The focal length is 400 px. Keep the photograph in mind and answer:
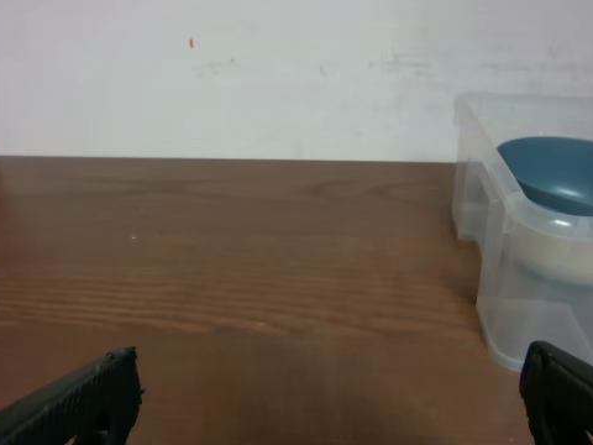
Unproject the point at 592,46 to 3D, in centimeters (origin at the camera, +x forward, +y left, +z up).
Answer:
(49.9, -38.9, 23.2)

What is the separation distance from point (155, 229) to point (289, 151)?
0.24m

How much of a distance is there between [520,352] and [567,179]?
23.7 cm

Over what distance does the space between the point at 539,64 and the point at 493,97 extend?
0.593 ft

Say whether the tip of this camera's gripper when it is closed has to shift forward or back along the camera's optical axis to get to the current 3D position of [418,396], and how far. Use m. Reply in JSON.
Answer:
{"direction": "forward", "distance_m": 0.174}

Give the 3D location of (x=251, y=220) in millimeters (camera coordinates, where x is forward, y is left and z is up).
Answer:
(478, 52, 2)

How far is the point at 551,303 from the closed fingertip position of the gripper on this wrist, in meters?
0.21

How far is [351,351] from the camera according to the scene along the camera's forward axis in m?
0.30

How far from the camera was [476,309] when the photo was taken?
33.6 cm

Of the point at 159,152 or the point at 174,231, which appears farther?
the point at 159,152

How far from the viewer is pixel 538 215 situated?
21.0 centimetres

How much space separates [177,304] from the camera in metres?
0.36

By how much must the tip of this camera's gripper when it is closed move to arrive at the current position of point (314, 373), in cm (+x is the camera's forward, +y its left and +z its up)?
(19.4, -0.8, -7.5)

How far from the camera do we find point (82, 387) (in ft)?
0.25

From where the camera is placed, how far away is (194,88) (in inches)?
23.21

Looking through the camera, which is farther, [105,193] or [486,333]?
[105,193]

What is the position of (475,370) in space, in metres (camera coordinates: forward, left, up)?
(0.284, -0.131, -0.108)

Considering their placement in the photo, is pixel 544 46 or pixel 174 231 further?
pixel 544 46

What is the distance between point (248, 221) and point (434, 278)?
0.22m

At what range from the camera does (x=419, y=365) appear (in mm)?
290

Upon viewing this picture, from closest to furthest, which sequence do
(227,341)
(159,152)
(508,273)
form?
1. (508,273)
2. (227,341)
3. (159,152)

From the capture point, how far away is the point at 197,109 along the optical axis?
604mm

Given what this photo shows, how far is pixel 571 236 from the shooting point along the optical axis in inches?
7.84

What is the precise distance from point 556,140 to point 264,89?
378mm

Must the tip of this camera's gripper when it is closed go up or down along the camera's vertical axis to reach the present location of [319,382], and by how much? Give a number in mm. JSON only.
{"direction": "down", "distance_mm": 79}

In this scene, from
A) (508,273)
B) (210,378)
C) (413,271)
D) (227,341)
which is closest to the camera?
(508,273)

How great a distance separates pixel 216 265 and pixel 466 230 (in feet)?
0.87
